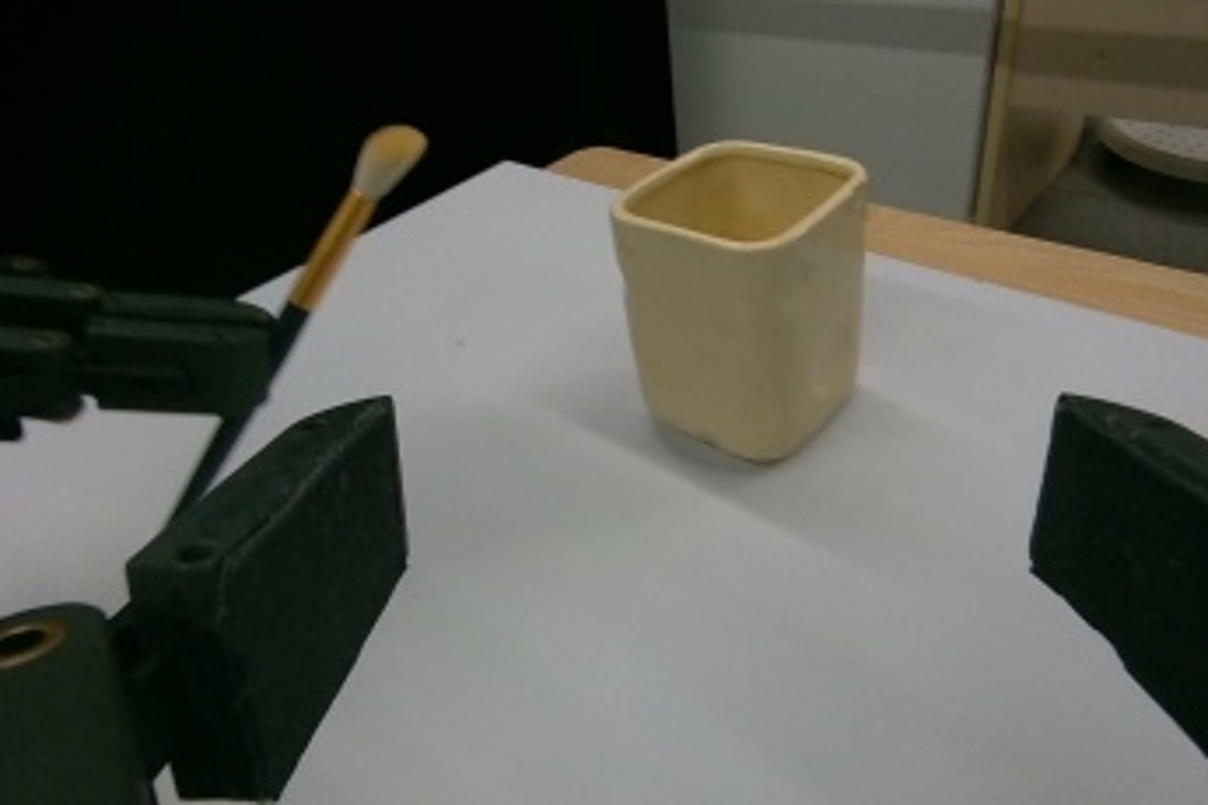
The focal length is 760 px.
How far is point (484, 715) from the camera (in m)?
0.252
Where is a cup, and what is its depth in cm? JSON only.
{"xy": [716, 341], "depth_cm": 28.7}
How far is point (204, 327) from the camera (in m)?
0.196
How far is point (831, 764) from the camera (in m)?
0.225
